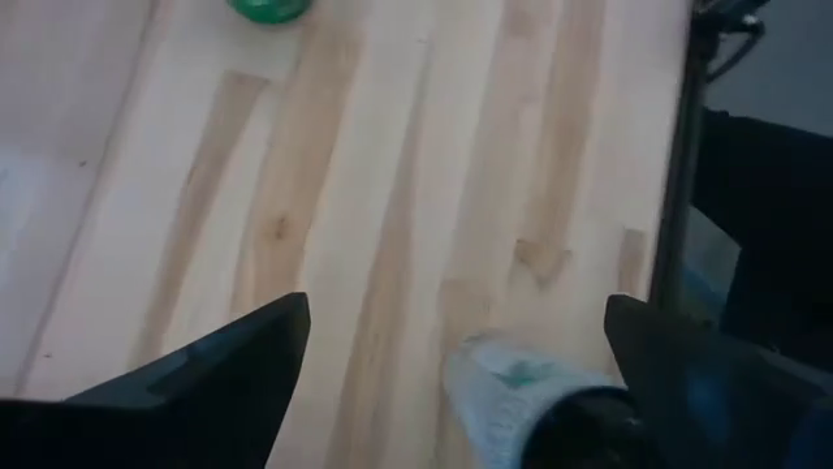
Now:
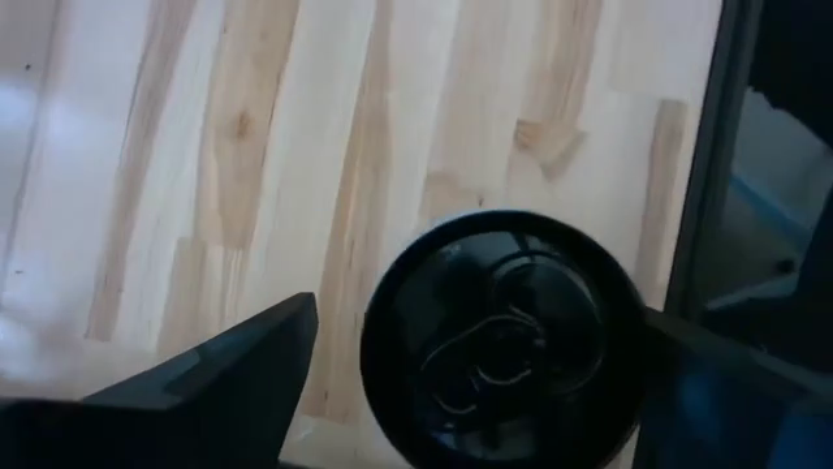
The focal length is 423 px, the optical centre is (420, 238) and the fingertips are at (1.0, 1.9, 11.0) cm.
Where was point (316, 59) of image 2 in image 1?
[352, 175]
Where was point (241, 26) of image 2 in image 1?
[286, 142]
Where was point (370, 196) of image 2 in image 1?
[393, 296]
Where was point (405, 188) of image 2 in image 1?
[424, 291]
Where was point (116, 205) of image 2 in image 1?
[155, 294]
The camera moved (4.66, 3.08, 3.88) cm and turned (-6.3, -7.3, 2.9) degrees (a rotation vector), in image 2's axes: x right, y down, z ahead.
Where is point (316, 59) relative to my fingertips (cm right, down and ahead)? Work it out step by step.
In image 1: (352, 175)
Lens distortion: small
Without the rotation = (352, 175) rotated by (6.3, 7.3, -2.9) degrees = (401, 130)
Shift in x = 401 − 316 = 85 px
Pixels from centre = 401 − 420 = -19 px
Depth = (focal length × move right − pixels from centre × move ahead) / shift = (423 × 4.66 − (-19) × 3.88) / 85 = (1971.18 − (-73.72)) / 85 = 2044.9 / 85 = 24.1 cm
Right of the camera = (x − centre x) × depth / focal length = (316 − 420) × 24.1 / 423 = -5.9 cm
Down from the camera = (y − centre y) × depth / focal length = (59 − 238) × 24.1 / 423 = -10.2 cm
From the fingertips = (right, down, depth) − fingertips = (-5.9, -10.2, 24.1) − (1.0, 1.9, 11.0) = (-6.9, -12.1, 13.1) cm
Would closing now pinch that exact spot? no
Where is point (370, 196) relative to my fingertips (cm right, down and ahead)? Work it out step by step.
In image 1: (393, 296)
Lens distortion: small
Without the rotation = (393, 296) rotated by (6.3, 7.3, -2.9) degrees = (449, 249)
Shift in x = 449 − 370 = 79 px
Pixels from centre = 449 − 420 = 29 px
Depth = (focal length × move right − pixels from centre × move ahead) / shift = (423 × 4.66 − 29 × 3.88) / 79 = (1971.18 − 112.52) / 79 = 1858.66 / 79 = 23.5 cm
Right of the camera = (x − centre x) × depth / focal length = (370 − 420) × 23.5 / 423 = -2.8 cm
Down from the camera = (y − centre y) × depth / focal length = (196 − 238) × 23.5 / 423 = -2.3 cm
From the fingertips = (right, down, depth) − fingertips = (-2.8, -2.3, 23.5) − (1.0, 1.9, 11.0) = (-3.8, -4.2, 12.5) cm
Would closing now pinch that exact spot? no
